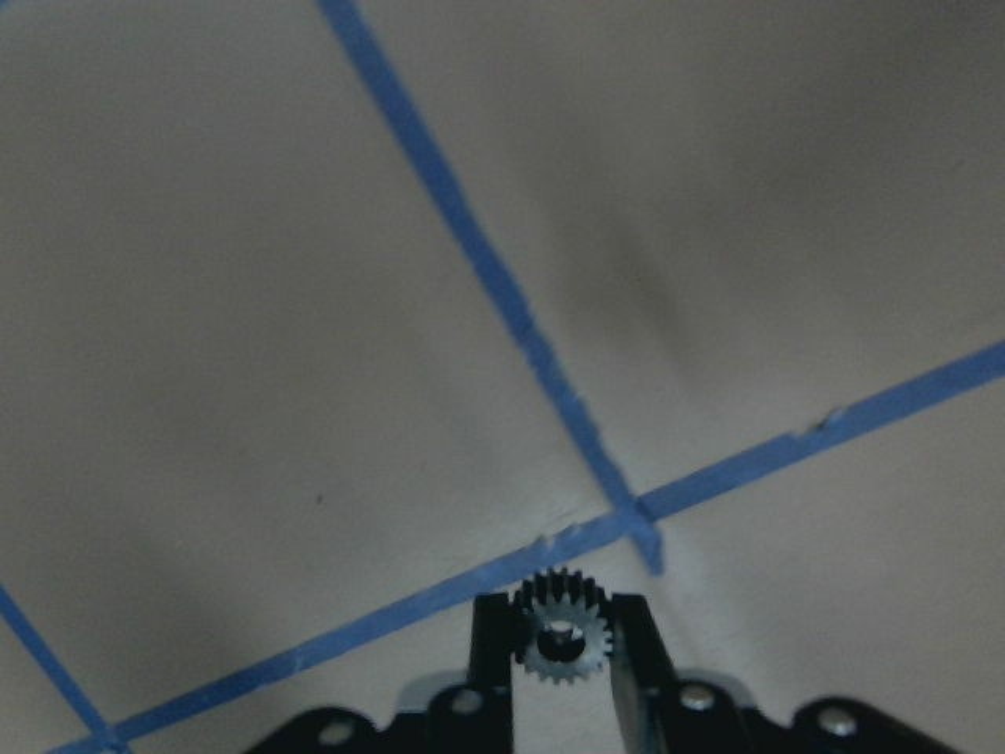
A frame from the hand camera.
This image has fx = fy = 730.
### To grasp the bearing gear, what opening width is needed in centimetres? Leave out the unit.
1.6

